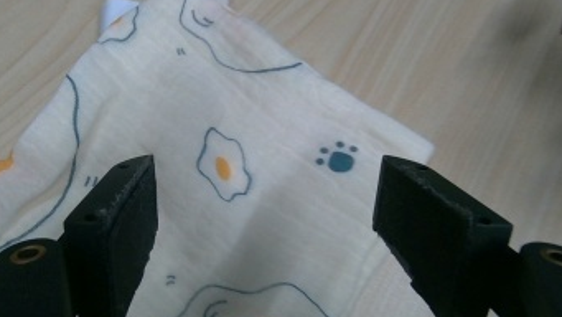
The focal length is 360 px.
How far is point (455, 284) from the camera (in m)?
0.070
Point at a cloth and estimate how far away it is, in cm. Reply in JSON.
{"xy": [188, 91], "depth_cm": 16.3}
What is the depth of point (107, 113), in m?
0.156
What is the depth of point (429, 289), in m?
0.078
